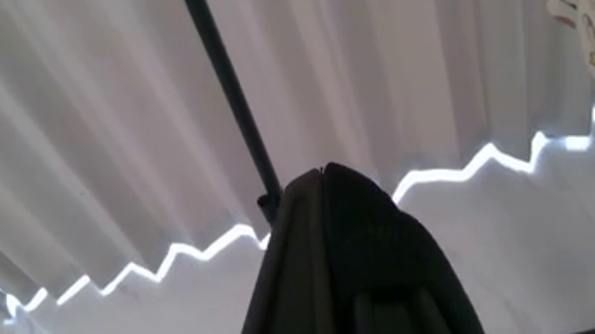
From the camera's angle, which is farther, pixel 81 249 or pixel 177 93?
pixel 81 249

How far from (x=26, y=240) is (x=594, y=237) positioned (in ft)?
5.173

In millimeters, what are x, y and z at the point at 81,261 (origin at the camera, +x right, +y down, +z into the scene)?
(-690, 300, 1735)

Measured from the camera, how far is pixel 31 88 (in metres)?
1.331

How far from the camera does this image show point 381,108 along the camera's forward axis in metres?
1.522

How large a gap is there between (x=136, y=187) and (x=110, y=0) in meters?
0.551

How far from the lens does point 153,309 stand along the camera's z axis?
5.378 feet

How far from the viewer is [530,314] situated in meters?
1.331

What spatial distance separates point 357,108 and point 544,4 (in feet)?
1.653

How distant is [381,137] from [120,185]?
0.745 metres

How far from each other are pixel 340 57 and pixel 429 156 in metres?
0.451

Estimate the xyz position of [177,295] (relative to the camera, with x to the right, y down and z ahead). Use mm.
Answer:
(-365, 388, 1651)

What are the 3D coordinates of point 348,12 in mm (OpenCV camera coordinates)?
(114, -354, 1326)

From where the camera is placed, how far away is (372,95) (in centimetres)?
148.9

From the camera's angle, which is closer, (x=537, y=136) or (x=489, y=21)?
(x=489, y=21)

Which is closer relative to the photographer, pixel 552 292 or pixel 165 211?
pixel 552 292

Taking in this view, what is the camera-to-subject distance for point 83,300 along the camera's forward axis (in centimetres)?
173.4

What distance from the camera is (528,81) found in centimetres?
152.1

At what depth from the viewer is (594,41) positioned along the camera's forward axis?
2.419ft

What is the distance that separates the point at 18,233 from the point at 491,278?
1338 millimetres

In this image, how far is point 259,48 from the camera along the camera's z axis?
135.5 cm
